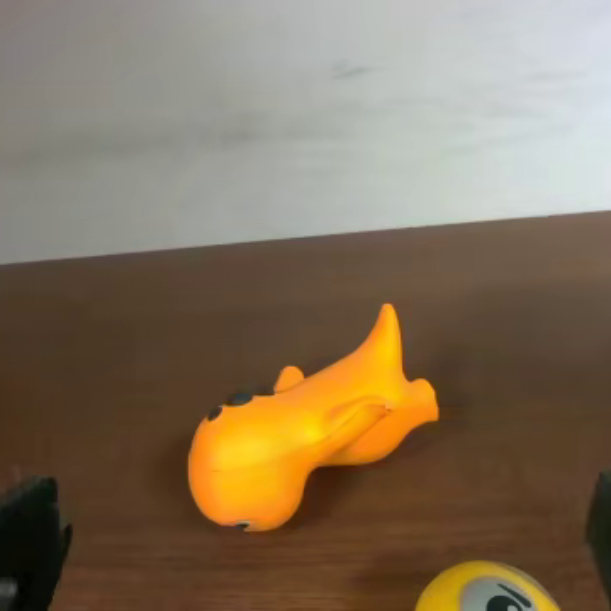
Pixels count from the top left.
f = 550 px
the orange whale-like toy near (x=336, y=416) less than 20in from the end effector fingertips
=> Yes
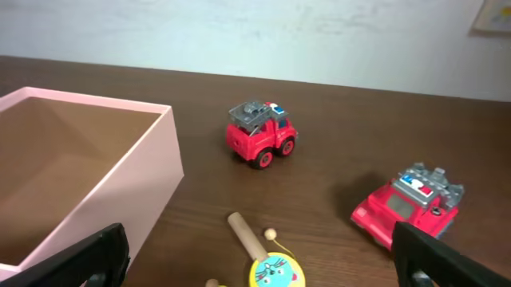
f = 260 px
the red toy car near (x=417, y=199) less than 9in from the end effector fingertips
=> Yes
